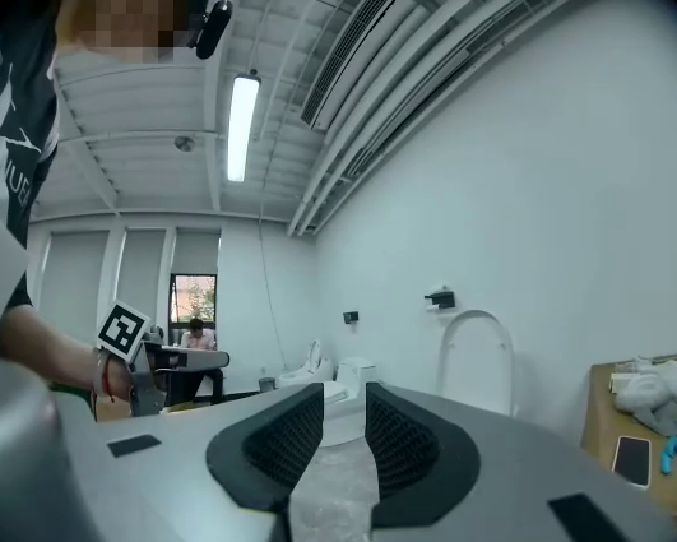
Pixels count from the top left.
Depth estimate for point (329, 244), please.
Somewhere near 9.5 ft.
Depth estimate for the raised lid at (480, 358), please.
Somewhere near 2.3 ft.
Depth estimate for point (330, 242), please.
Somewhere near 9.3 ft.
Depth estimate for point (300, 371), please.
Somewhere near 7.2 ft.
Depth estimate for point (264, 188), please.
Somewhere near 8.3 ft.
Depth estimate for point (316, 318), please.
Somewhere near 9.8 ft.
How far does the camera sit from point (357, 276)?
Maybe 7.0 ft.
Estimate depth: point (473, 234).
3.3 ft, roughly.
